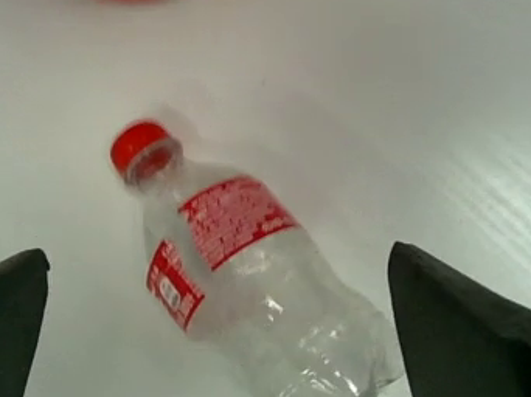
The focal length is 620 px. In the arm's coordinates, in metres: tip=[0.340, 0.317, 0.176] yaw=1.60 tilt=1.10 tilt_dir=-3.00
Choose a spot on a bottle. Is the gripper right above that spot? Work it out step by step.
Bottle: pixel (241, 276)
Spot straight below the gripper: (275, 278)
Offset right in the picture ~ -0.013 m
Offset up in the picture ~ 0.000 m
Picture right, in the arm's axes = (cos(yaw), sin(yaw)) = (cos(1.60), sin(1.60)) = (-0.029, 1.000)
Picture up, in the arm's axes = (-sin(yaw), cos(yaw)) = (-1.000, -0.029)
Move = offset right * picture right + offset up * picture up = -0.013 * (-0.029, 1.000) + 0.000 * (-1.000, -0.029) = (0.000, -0.013) m
Goal = tip + move = (0.340, 0.317) + (0.000, -0.013) = (0.340, 0.304) m
Length of the move = sqrt(0.000**2 + (-0.013)**2) = 0.013 m
Lined up (within 0.02 m)? 0.013 < 0.02, so yes
